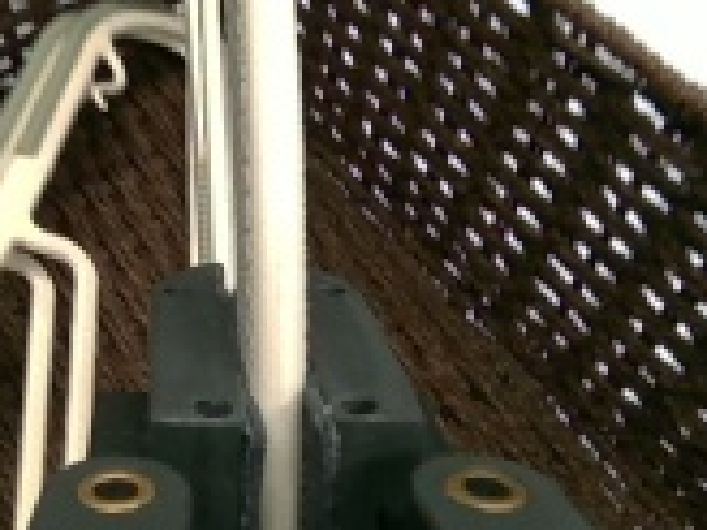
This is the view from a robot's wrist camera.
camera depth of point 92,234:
0.309 m
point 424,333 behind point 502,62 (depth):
0.055 m
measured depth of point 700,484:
0.273 m
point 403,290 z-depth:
0.322 m
